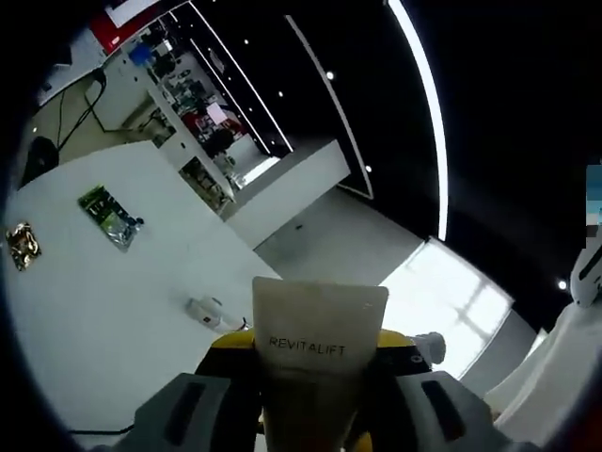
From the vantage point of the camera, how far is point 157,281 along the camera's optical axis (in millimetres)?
313

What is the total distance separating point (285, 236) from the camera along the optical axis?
3.875 metres

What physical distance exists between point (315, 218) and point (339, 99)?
226.1 cm

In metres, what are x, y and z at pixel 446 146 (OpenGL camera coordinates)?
(1.216, 0.824, -1.333)

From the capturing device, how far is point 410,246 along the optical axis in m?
2.747

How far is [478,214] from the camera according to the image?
1.793 metres

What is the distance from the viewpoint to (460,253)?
2.279 m

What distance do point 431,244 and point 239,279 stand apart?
2.832 metres

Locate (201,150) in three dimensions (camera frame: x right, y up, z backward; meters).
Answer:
(-1.691, 1.371, -2.534)

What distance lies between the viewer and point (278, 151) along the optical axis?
5.241 metres

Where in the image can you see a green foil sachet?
(108, 215)

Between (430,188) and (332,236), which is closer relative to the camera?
(430,188)

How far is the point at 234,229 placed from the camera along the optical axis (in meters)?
2.830

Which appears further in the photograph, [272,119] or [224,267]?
[272,119]

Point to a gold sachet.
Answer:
(22, 245)

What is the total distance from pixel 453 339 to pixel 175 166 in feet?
12.788

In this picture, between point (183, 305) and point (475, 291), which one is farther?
point (475, 291)

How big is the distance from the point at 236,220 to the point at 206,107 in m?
3.293

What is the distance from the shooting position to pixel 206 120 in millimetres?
3703

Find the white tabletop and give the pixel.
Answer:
(103,311)
